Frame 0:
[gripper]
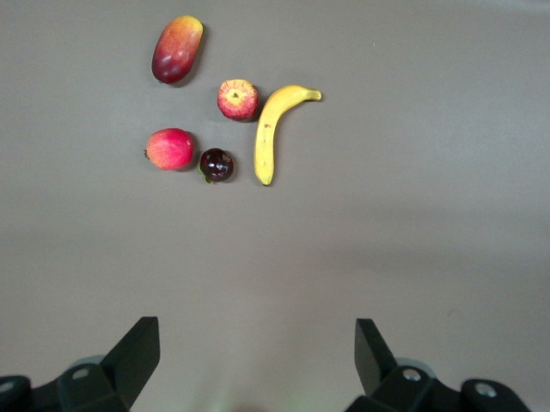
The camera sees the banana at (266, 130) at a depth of 58.0 cm.
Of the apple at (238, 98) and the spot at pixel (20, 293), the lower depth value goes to the apple at (238, 98).
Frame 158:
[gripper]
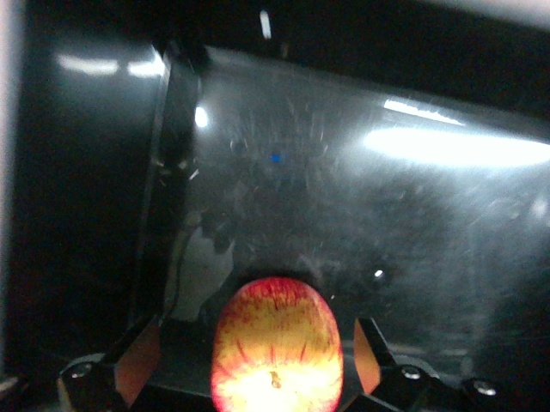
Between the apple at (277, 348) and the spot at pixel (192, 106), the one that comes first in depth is the apple at (277, 348).
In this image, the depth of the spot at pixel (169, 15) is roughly 15.1 cm.
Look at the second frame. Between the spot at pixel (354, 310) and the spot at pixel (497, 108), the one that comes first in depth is the spot at pixel (497, 108).
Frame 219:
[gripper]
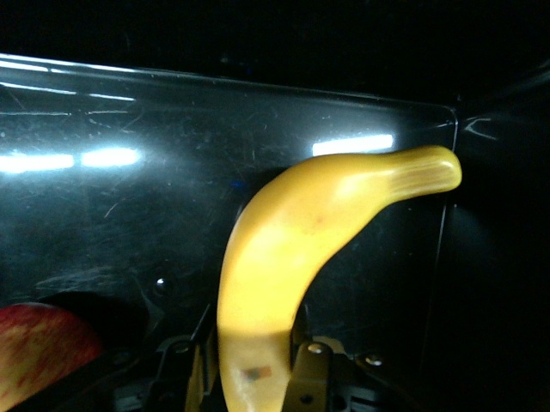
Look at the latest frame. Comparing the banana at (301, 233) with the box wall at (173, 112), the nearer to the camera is the banana.
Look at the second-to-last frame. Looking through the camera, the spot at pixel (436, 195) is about 19.1 cm away.
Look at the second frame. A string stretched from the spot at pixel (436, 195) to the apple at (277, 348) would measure 12.3 cm.
